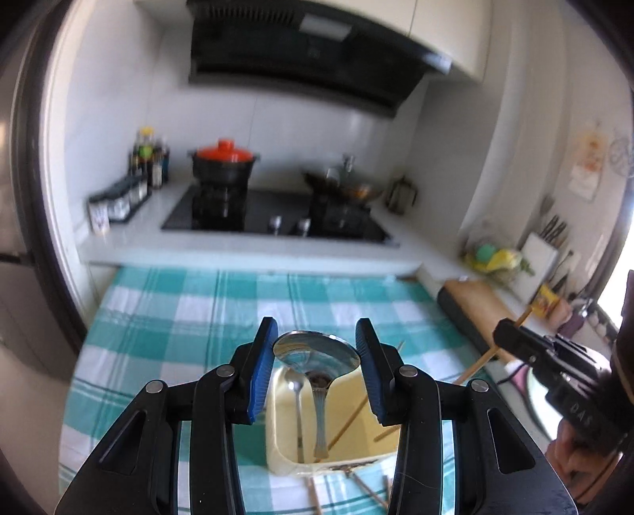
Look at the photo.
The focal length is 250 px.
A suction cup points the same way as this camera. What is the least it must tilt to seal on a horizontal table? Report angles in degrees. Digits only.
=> 59
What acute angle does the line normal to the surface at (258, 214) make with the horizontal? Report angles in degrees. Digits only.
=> 88
